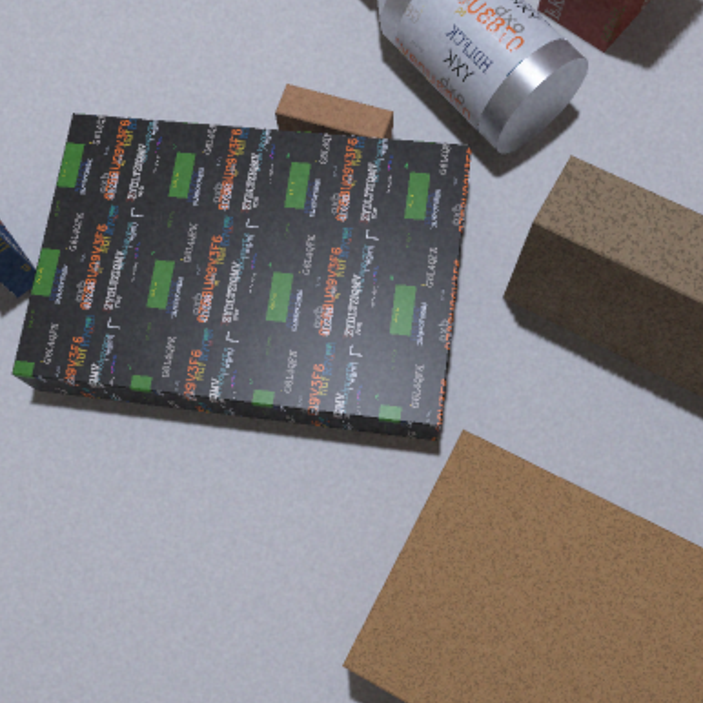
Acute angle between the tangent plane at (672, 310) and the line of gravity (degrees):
0
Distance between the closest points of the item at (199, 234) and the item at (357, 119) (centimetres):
0.5
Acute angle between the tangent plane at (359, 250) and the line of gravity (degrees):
90
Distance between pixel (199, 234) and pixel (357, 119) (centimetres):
11.2
